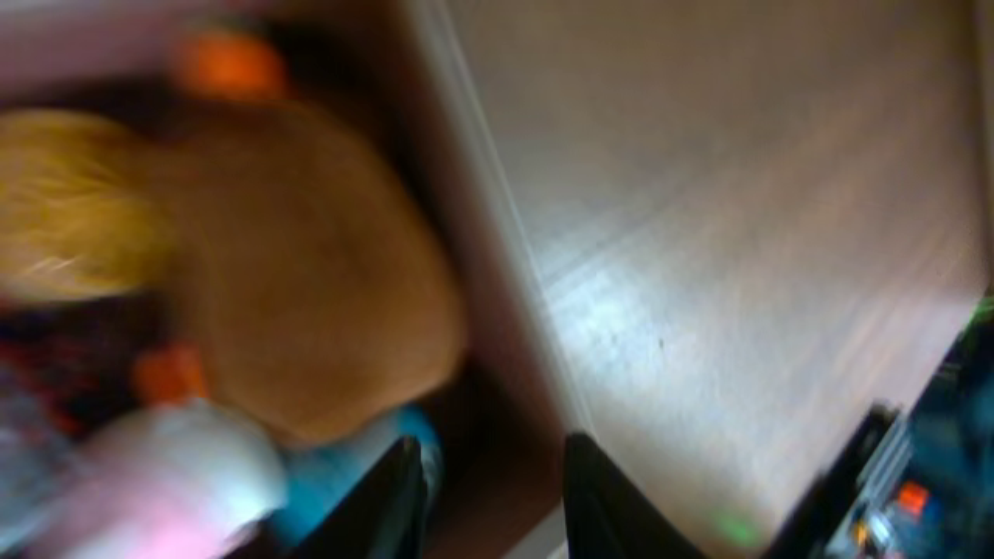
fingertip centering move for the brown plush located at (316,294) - left 51 millimetres and up 5 millimetres
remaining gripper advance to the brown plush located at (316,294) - 57 millimetres
